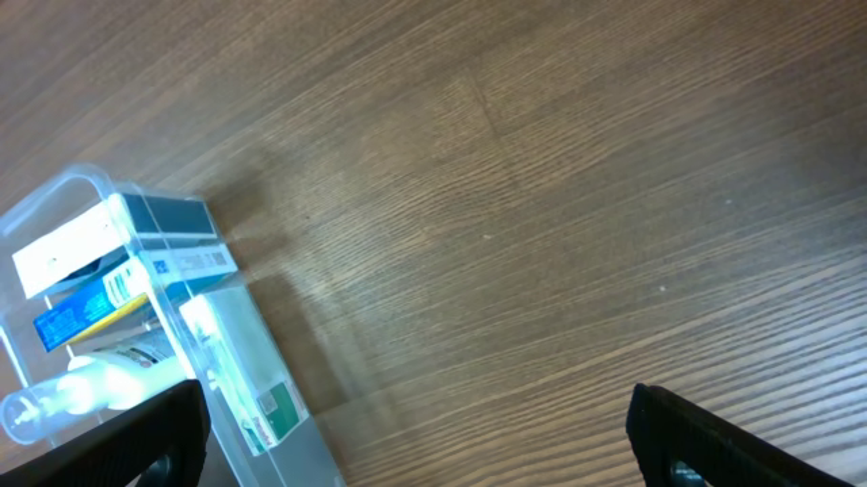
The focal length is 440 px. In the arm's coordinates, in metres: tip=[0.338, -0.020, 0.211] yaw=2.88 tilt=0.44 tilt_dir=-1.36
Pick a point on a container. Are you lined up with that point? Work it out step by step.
Container: pixel (206, 317)
Going straight down, the gripper lands at: (497, 278)
Error right in the image ~ -0.198 m
Error up in the image ~ -0.027 m
Image right, in the arm's axes = (cos(yaw), sin(yaw)) = (cos(2.88), sin(2.88)) = (-0.966, 0.259)
Image up, in the arm's axes = (-sin(yaw), cos(yaw)) = (-0.259, -0.966)
Move = error right * image right + error up * image up = -0.198 * (-0.966, 0.259) + (-0.027) * (-0.259, -0.966) = (0.198, -0.025) m
Goal = tip + move = (0.338, -0.020) + (0.198, -0.025) = (0.536, -0.045) m
Length of the move = sqrt(0.198**2 + (-0.025)**2) = 0.200 m
Lined up (within 0.02 m)? 0.200 >= 0.02, so no
